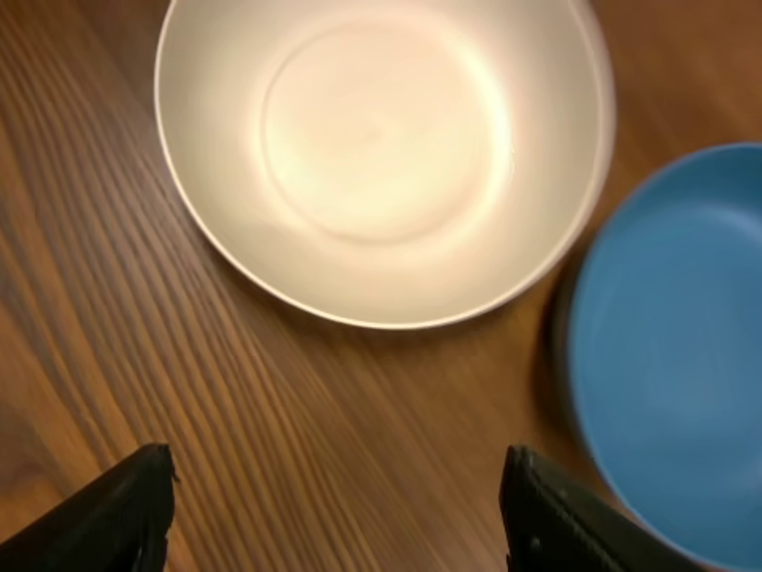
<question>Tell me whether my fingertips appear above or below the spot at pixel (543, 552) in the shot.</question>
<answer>Above.</answer>
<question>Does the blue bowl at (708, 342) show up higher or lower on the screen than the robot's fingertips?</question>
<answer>Higher.</answer>
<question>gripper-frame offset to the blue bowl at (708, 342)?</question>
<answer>Right 20.8 centimeters, down 8.3 centimeters, forward 17.5 centimeters.</answer>
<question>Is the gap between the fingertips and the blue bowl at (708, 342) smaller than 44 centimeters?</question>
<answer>Yep.</answer>
